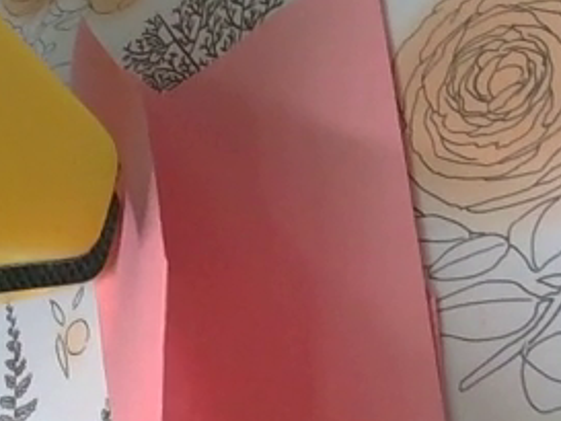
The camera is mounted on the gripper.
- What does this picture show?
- It shows a folded pink sheet of paper resting on a floral-patterned surface, with a yellow and black part at the left edge.
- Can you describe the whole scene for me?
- A folded piece of pink paper lies on a white surface decorated with black line drawings of flowers and leaves, some tinted pale orange. At the left edge, a yellow part with a dark textured strip reaches into view, likely part of the gripper.
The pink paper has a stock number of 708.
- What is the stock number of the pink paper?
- The pink paper's stock number is 708.
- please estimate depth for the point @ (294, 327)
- It's about 124 mm away.
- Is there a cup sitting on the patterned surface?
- No, there isn't one in view.
